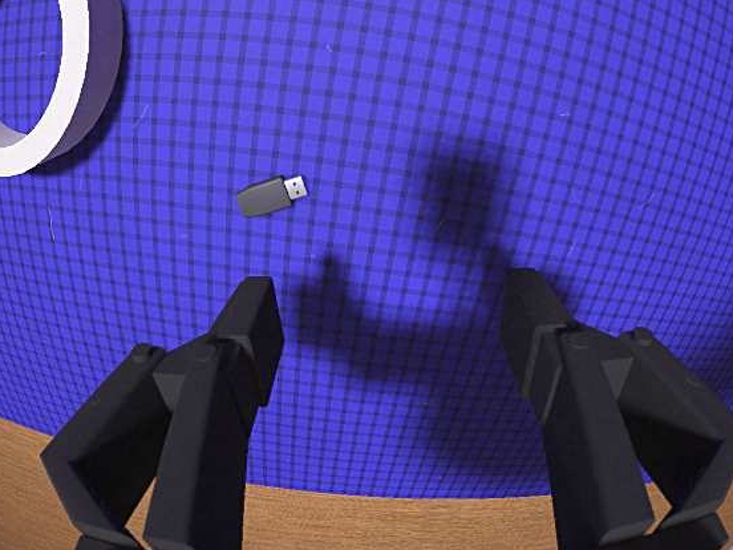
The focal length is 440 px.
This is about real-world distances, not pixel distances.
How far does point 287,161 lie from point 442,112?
0.060 metres

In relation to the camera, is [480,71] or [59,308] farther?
[59,308]

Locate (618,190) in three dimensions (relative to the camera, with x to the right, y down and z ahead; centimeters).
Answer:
(10.7, -3.6, 16.4)

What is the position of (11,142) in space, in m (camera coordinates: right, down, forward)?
(-0.149, -0.053, 0.135)

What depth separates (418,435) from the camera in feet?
0.756

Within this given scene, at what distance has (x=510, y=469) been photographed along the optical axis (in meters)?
0.250

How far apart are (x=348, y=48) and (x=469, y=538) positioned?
2.402 meters

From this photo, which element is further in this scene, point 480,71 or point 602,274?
point 602,274

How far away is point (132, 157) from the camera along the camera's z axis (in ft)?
0.513

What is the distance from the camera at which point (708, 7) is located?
0.399ft

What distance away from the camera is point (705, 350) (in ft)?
0.690

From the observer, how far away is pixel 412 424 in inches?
8.89

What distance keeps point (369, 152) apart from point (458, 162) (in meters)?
0.034

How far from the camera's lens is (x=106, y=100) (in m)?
0.144

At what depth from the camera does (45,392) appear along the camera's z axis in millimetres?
221

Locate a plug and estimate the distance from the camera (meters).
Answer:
(270,195), 0.160 meters

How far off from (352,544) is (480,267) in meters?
2.251
